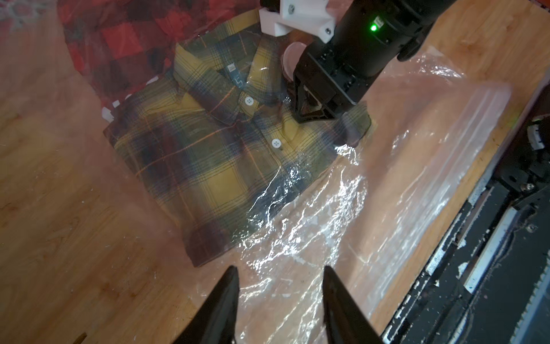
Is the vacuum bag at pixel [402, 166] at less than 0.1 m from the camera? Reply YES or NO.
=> NO.
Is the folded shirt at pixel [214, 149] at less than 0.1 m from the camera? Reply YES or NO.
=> NO.
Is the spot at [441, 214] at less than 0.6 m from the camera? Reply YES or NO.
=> YES.
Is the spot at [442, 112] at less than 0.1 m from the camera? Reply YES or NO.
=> NO.
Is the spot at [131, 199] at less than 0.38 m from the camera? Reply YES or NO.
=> YES.
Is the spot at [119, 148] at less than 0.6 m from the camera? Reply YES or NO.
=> YES.
